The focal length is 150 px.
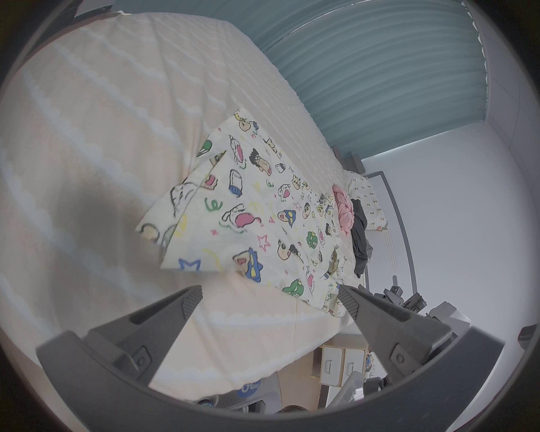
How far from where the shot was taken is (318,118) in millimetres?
1258

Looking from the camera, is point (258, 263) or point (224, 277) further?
point (258, 263)

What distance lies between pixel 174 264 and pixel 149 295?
0.040 meters

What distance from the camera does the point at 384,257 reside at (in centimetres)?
109.4

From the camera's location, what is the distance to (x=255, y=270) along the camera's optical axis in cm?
16.9

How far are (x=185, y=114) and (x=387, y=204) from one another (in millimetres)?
1711

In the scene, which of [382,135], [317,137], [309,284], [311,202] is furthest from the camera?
[382,135]

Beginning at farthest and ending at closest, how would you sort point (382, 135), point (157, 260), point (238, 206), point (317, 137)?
point (382, 135), point (317, 137), point (238, 206), point (157, 260)

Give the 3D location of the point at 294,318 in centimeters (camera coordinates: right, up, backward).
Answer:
(4.8, -19.3, -24.1)

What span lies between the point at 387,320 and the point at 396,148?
7.141 feet

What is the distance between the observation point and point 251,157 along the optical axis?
259 mm

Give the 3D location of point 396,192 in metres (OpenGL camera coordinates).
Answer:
(1.336, 0.255, -1.224)

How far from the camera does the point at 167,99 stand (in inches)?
5.54

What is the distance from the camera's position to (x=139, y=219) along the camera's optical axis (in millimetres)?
104

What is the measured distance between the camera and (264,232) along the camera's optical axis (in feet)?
0.702

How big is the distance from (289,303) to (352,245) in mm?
780

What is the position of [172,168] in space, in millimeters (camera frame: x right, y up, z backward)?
(-108, 54, -140)

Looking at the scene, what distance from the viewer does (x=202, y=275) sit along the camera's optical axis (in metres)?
0.139

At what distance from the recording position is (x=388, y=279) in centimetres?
100.5

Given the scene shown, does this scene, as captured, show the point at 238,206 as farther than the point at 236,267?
Yes

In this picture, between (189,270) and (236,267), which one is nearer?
(189,270)

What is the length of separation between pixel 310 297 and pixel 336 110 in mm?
1584

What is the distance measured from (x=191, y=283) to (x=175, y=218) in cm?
6.7
